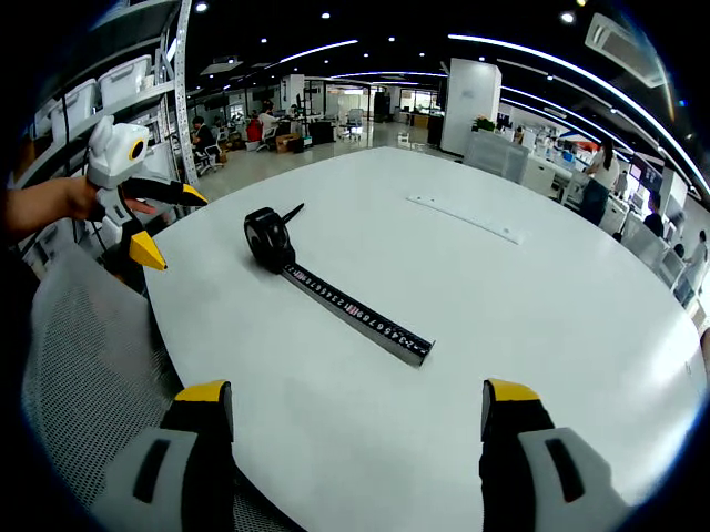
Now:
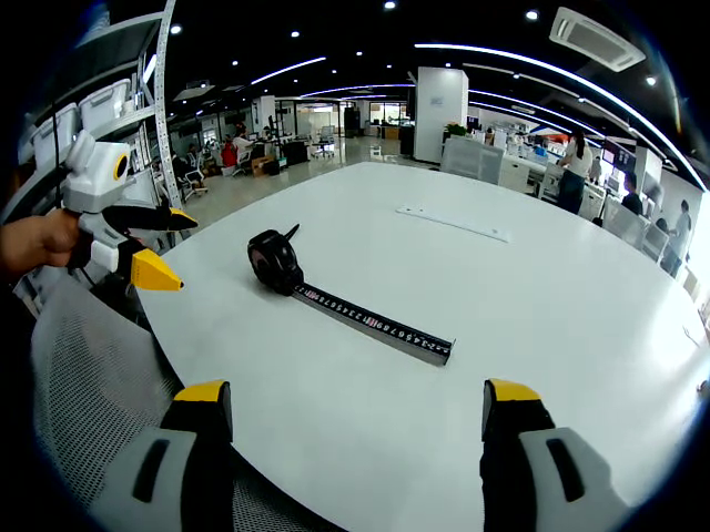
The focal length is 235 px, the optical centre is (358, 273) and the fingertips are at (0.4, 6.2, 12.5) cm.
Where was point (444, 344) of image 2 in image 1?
[423, 344]
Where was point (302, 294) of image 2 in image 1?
[290, 273]
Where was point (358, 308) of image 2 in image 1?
[341, 294]
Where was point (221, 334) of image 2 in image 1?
[211, 310]
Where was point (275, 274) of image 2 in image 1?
[266, 251]
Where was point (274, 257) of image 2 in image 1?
[265, 235]
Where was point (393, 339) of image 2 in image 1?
[370, 331]
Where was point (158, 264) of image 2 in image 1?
[149, 247]
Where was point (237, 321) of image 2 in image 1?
[228, 298]
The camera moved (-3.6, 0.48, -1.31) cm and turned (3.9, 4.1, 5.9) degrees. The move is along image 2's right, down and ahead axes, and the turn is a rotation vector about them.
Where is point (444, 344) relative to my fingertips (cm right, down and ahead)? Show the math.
Match in image 1: (423, 344)
Lens distortion: too large to triangulate
Estimated depth ≈ 24.6 cm
Right of the camera ≈ 9.7 cm
Down from the camera ≈ 8.1 cm
Offset = (right, down, depth) - fingertips = (9.7, 8.1, 24.6) - (0.4, 6.2, 12.5) = (9.3, 1.9, 12.1) cm
Between the fingers? no
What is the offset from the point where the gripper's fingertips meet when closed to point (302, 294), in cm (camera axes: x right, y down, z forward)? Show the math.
Match in image 1: (290, 273)
Lens distortion: small
Without the rotation = (290, 273) rotated by (-3.9, -4.1, -5.9) degrees = (272, 297)
Disparity in x = 272 - 302 = -30 px
Pixels from centre = 272 - 358 = -86 px
Depth = (focal length * move right - pixels from centre * move ahead) / disparity = (235 * (-3.6) - (-86) * (-1.31)) / (-30) = (-846 - 112.66) / (-30) = -958.66 / (-30) = 32.0 cm
Right of the camera ≈ -7.9 cm
Down from the camera ≈ 2.9 cm
Offset = (right, down, depth) - fingertips = (-7.9, 2.9, 32.0) - (0.4, 6.2, 12.5) = (-8.3, -3.3, 19.5) cm
Between the fingers? no
